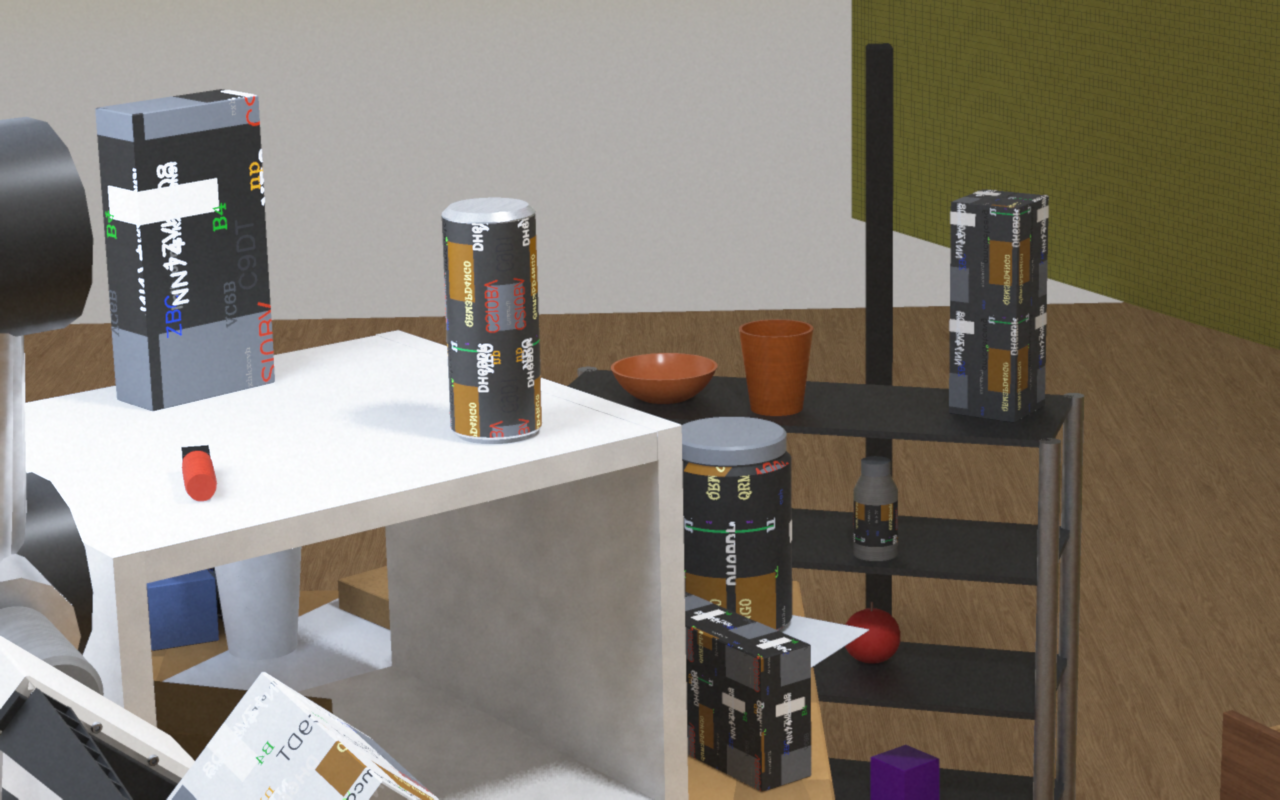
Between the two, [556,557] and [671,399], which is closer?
[556,557]

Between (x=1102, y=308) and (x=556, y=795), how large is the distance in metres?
4.783

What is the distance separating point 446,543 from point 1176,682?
96.90 inches

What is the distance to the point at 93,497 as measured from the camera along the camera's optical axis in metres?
1.493

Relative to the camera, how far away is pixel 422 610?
6.052 feet

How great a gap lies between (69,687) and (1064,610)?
1.891 meters

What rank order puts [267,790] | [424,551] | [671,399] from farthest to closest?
[671,399] → [424,551] → [267,790]

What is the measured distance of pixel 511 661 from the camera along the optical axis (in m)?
1.766

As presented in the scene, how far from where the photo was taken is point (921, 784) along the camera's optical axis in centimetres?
292.0

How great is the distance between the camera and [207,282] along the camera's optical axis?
65.65 inches

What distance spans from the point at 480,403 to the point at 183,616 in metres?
0.501

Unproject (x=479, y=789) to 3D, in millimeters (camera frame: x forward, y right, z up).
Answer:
(1684, -98, -237)

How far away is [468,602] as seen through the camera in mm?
1795

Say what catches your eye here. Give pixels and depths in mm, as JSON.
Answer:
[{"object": "box", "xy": [186, 247], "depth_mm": 1652}, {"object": "can", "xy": [492, 320], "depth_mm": 1552}]

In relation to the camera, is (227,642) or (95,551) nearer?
(95,551)

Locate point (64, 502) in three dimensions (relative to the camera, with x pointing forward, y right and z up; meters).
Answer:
(1.312, -0.273, -0.049)

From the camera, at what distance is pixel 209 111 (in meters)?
1.646

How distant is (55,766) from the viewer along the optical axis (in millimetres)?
1105
